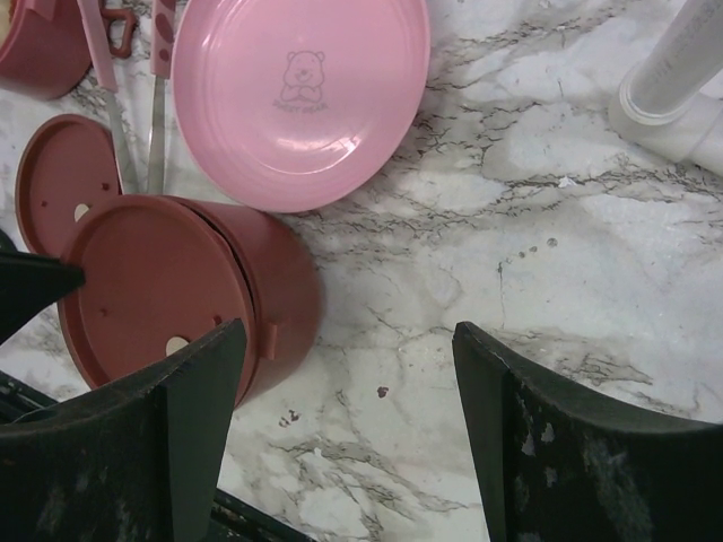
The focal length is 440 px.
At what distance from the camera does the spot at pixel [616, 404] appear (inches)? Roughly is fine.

About 3 in from the camera.

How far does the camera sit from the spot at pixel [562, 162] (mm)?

Around 271 mm.

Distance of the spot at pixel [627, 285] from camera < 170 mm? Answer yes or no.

no

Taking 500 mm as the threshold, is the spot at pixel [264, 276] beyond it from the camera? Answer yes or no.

no

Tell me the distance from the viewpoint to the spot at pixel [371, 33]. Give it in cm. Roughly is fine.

The spot at pixel [371, 33] sits about 30 cm away.

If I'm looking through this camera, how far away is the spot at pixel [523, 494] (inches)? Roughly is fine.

Roughly 3 in.

